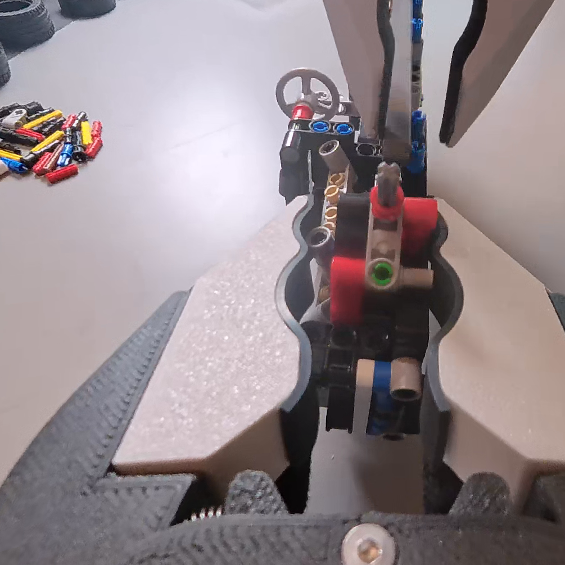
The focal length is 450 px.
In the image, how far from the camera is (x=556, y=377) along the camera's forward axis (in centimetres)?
6.9

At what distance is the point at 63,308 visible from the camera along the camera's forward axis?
229mm

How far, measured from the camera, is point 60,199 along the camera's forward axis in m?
0.271

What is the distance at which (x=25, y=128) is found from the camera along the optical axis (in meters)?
0.304

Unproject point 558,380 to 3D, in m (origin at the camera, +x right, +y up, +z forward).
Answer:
(0.046, -0.016, 0.069)

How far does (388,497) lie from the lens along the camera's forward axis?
16.7 centimetres

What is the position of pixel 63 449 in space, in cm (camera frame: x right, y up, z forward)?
(-2.9, -2.3, 7.4)

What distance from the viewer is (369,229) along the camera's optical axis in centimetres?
10.5

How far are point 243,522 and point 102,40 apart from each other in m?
0.410

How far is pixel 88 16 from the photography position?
0.401m

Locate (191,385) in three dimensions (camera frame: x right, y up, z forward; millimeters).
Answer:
(-13, -16, 80)

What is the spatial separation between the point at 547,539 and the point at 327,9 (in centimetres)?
11.7

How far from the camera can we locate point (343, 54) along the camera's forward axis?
0.379 feet

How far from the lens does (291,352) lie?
83 mm
